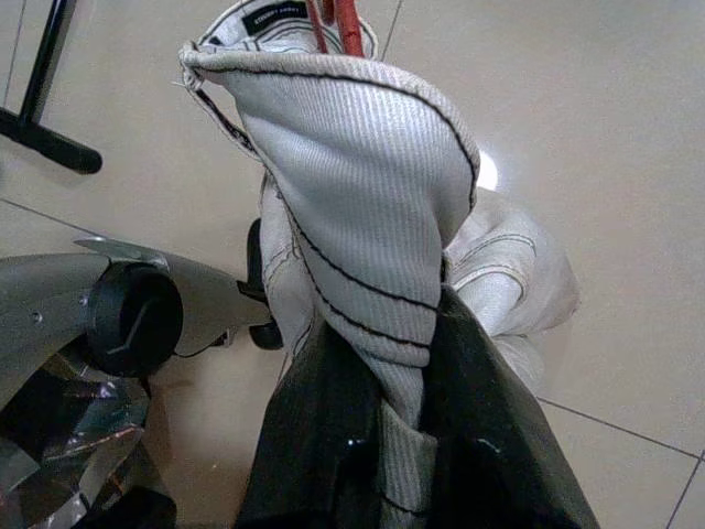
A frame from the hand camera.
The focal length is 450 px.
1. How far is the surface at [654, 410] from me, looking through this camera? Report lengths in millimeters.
604 millimeters
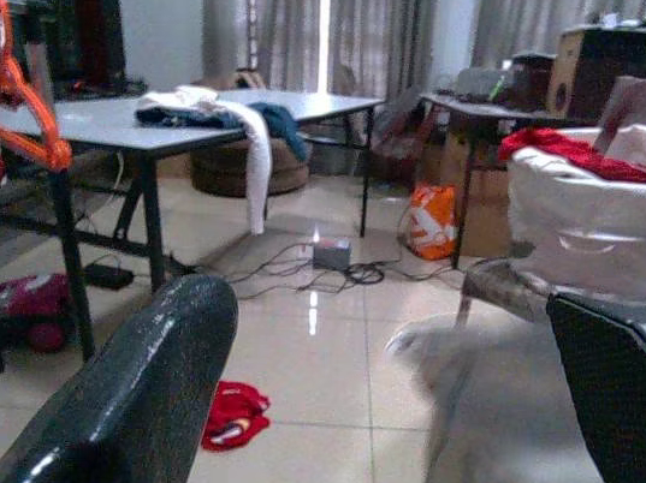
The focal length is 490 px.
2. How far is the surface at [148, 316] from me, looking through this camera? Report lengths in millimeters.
77 millimeters
